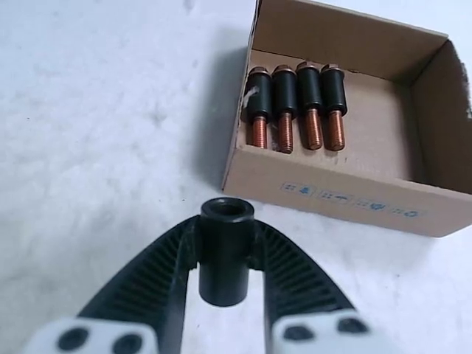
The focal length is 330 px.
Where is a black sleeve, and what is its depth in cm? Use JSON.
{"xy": [224, 258], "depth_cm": 12.3}
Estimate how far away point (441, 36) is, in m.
0.25
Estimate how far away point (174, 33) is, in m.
0.28
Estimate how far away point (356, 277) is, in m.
0.20
